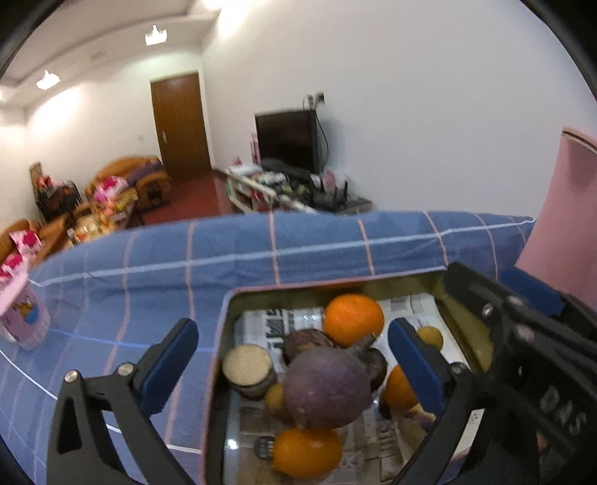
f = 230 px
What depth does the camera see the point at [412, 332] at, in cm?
approx. 8.9 cm

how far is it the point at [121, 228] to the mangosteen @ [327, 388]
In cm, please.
approx. 177.4 cm

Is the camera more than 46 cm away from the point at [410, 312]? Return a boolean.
false

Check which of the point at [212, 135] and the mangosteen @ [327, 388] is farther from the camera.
the point at [212, 135]

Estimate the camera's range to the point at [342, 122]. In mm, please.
approx. 1224 mm

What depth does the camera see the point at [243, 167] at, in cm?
approx. 204.4 cm

